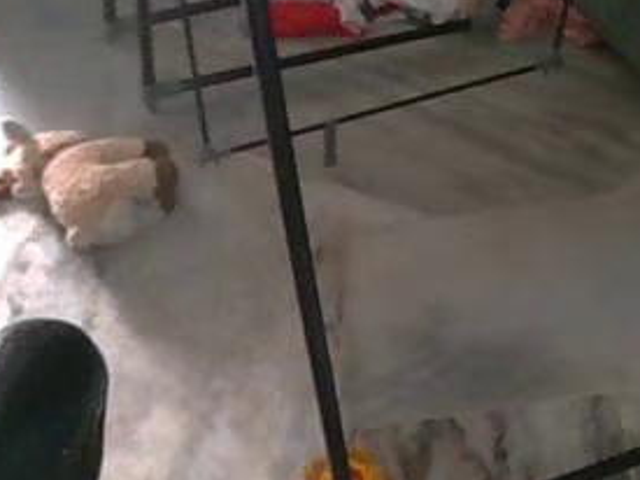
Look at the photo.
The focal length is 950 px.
**Please tell me the depth of the point at (229, 308) as seen from the camera.**
41.8 in

**Estimate how far the point at (224, 199) lies from the point at (217, 236) in the physical scene.**
2.6 in

**Along the camera's optical axis, how much farther is the point at (15, 203) than the point at (233, 376)?**
7.6 in

**Range to the point at (224, 199)?**
46.6 in

**Work out which of the point at (217, 236) and the point at (345, 404) is closer to the camera.**
the point at (345, 404)

**How far off is the point at (126, 392) from the point at (345, 404)?**
8.9 in

**How far do you reckon the point at (15, 203) is from the point at (229, 308)?**
12.8 in

